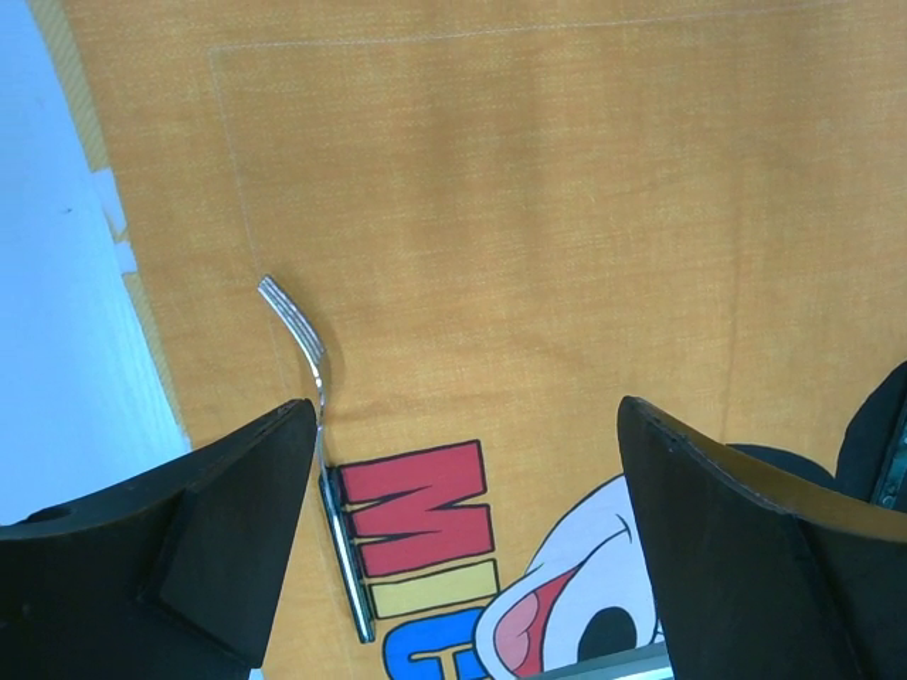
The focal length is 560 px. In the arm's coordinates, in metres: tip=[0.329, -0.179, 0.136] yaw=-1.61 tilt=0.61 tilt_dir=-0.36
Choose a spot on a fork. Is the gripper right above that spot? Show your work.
Fork: at (305, 333)
Going straight down, the gripper lands at: (413, 311)
Gap right in the picture ≈ -0.050 m
Gap up in the picture ≈ -0.008 m
Picture right, in the arm's axes = (cos(yaw), sin(yaw)) = (cos(-1.61), sin(-1.61)) = (-0.039, -0.999)
Picture up, in the arm's axes = (-sin(yaw), cos(yaw)) = (0.999, -0.039)
Move = gap right · picture right + gap up · picture up = -0.050 · (-0.039, -0.999) + (-0.008) · (0.999, -0.039) = (-0.006, 0.050) m
New position = tip + move = (0.329, -0.179) + (-0.006, 0.050) = (0.323, -0.129) m
Length of the move = √((-0.006)² + 0.050²) = 0.050 m
Lined up (within 0.02 m)? 0.050 ≥ 0.02, so no
